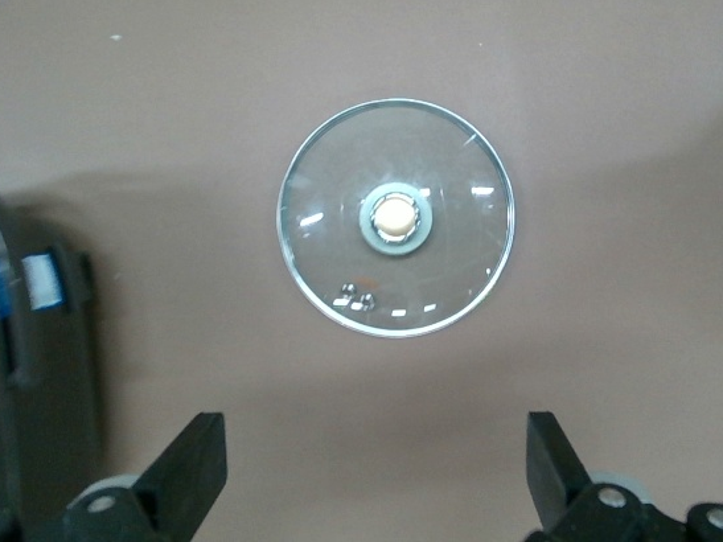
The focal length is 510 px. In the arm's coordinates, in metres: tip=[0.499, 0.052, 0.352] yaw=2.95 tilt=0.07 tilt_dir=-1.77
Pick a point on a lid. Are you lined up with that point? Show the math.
Lid: pixel (395, 214)
Where the gripper would land: (400, 285)
Gap right in the picture ≈ -0.002 m
Gap up in the picture ≈ 0.072 m
Picture right, in the arm's axes = (cos(yaw), sin(yaw)) = (cos(2.95), sin(2.95)) = (-0.982, 0.190)
Picture up, in the arm's axes = (-sin(yaw), cos(yaw)) = (-0.190, -0.982)
Move = gap right × picture right + gap up × picture up = -0.002 × (-0.982, 0.190) + 0.072 × (-0.190, -0.982) = (-0.012, -0.071) m
Target = tip + move = (0.499, 0.052) + (-0.012, -0.071) = (0.487, -0.019) m
Distance to move = √((-0.012)² + (-0.071)²) = 0.072 m
Lined up (within 0.02 m)? 0.072 ≥ 0.02, so no
